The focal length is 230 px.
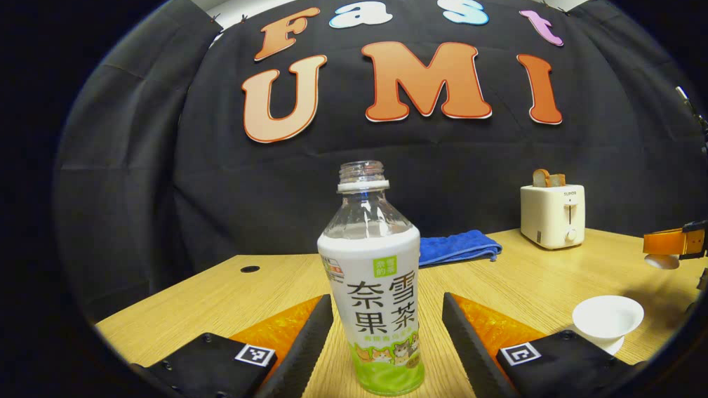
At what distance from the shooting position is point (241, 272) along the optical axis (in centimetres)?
50.3

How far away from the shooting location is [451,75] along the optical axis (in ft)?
1.73

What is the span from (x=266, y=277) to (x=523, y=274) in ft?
1.74

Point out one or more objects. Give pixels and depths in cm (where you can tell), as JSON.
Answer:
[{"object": "light wooden table", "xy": [553, 272], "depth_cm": 25.3}, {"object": "open white porcelain teacup", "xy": [607, 317]}]

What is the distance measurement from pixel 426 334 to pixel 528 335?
0.18 metres

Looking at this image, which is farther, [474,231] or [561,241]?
[474,231]

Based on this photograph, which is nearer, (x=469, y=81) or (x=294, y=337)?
(x=294, y=337)

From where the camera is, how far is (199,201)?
59.4cm

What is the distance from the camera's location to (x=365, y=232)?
107 millimetres

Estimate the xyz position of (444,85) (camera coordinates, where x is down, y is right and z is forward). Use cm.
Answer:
(-37.4, 24.7, 53.1)

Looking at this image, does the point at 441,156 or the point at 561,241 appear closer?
the point at 561,241

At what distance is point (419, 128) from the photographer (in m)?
0.55

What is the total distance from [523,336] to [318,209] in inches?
21.42

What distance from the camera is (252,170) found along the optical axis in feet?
1.90

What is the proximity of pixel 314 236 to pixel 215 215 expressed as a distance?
331 mm

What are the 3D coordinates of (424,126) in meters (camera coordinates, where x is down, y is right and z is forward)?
(-0.221, 0.184, 0.548)

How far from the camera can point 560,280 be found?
0.723 feet

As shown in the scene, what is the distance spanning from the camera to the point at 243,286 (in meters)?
0.41
